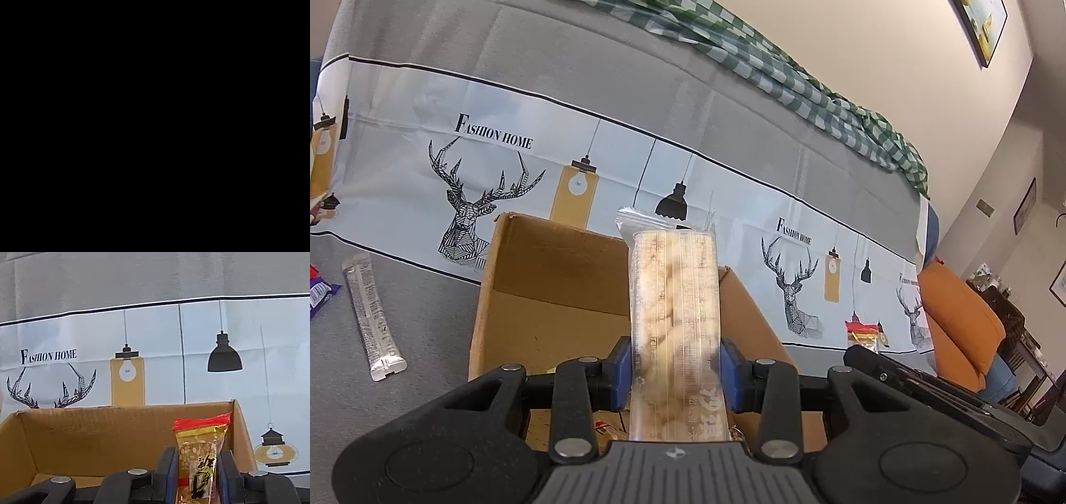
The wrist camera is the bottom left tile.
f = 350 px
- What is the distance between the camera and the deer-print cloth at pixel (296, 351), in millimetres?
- Somewhere near 544 millimetres.
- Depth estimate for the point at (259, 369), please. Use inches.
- I'd estimate 21.9 inches.
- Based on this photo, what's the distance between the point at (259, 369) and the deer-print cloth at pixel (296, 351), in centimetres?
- approx 7.0 centimetres
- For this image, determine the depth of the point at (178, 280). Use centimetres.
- I'd estimate 58.4 centimetres.
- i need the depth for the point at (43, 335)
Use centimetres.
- Approximately 63.4 centimetres.
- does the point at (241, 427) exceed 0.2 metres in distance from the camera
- Yes
